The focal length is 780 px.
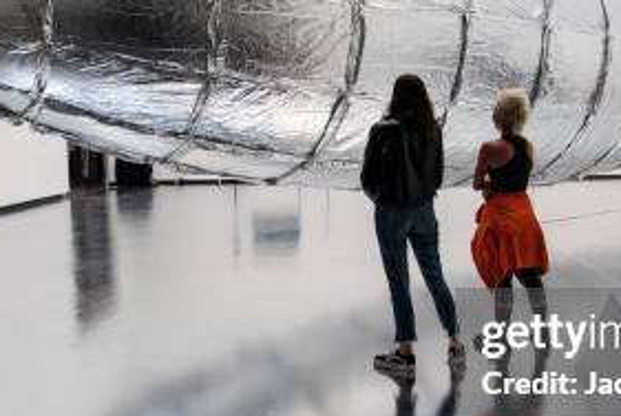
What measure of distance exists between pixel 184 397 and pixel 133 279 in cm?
300

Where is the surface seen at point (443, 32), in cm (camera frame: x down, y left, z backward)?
(-85, -64, -373)

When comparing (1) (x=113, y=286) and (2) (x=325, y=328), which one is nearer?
(2) (x=325, y=328)

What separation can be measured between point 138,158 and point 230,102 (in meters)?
0.71

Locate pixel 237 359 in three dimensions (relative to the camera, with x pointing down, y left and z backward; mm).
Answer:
(822, 394, -4253)

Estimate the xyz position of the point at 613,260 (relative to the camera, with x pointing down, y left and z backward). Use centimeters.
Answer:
(48, -280, -713)

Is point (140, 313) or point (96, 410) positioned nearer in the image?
point (96, 410)

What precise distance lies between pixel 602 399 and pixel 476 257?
99 cm

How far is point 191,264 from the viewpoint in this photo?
287 inches

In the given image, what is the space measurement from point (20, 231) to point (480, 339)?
7.30m

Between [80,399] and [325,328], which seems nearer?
[80,399]

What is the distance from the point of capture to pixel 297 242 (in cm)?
870

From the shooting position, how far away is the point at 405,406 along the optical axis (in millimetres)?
3447

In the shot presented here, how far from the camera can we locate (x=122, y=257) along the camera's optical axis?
7730mm

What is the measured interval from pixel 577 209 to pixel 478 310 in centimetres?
793

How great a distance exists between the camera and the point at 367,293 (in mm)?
5899

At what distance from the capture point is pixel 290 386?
3.79m

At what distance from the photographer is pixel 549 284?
6047 mm

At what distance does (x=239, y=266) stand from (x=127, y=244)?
211cm

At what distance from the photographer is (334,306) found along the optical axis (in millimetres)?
5466

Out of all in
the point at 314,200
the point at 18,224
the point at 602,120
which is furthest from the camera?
the point at 314,200

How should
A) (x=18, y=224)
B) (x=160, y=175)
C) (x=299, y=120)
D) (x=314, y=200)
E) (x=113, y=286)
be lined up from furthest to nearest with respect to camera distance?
(x=160, y=175), (x=314, y=200), (x=18, y=224), (x=113, y=286), (x=299, y=120)

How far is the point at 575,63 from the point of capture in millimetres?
4339
